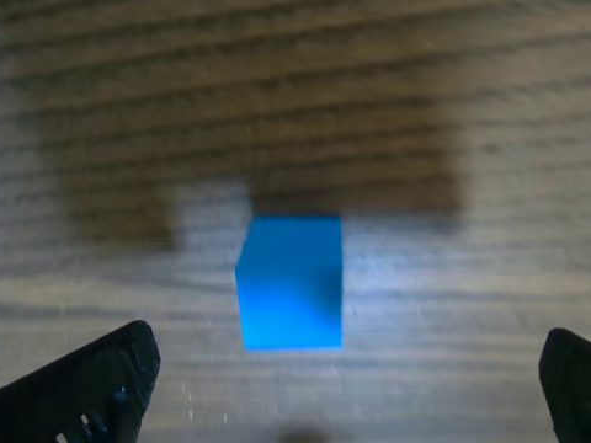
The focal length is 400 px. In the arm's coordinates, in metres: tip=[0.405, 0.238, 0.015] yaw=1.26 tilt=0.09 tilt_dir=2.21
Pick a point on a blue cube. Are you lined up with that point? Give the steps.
Blue cube: pixel (292, 283)
Where the gripper would land: (346, 331)
Gap right in the image ~ -0.013 m
Gap up in the image ~ 0.014 m
Image right, in the arm's axes = (cos(yaw), sin(yaw)) = (cos(1.26), sin(1.26)) = (0.306, 0.952)
Image up, in the arm's axes = (-sin(yaw), cos(yaw)) = (-0.952, 0.306)
Move = gap right * image right + gap up * image up = -0.013 * (0.306, 0.952) + 0.014 * (-0.952, 0.306) = (-0.017, -0.008) m
Goal = tip + move = (0.405, 0.238) + (-0.017, -0.008) = (0.388, 0.230) m
Length of the move = sqrt((-0.017)**2 + (-0.008)**2) = 0.019 m
Lined up (within 0.02 m)? 0.019 < 0.02, so yes
